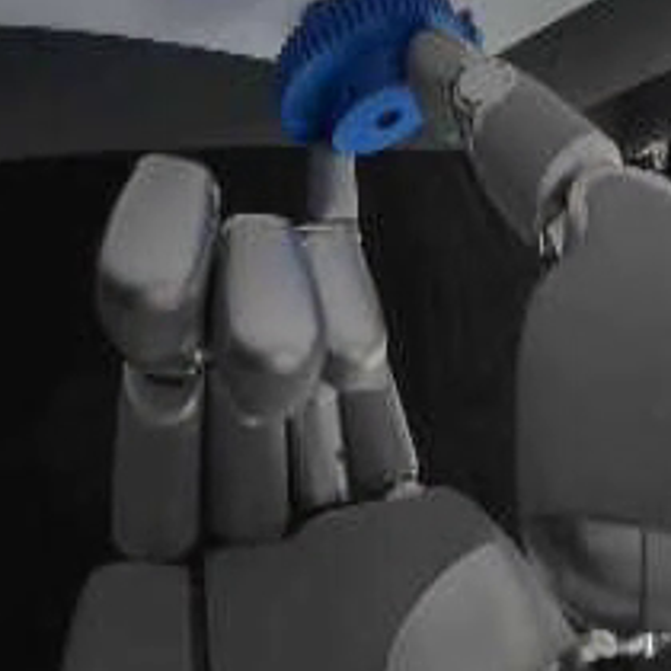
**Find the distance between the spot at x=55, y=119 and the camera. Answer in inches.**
7.5 inches

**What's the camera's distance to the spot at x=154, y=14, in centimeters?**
13.5 centimeters

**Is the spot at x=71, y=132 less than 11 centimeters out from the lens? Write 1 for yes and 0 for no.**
0

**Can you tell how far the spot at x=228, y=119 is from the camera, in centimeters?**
27.0 centimeters

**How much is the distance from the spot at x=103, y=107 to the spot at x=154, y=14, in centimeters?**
8.5 centimeters

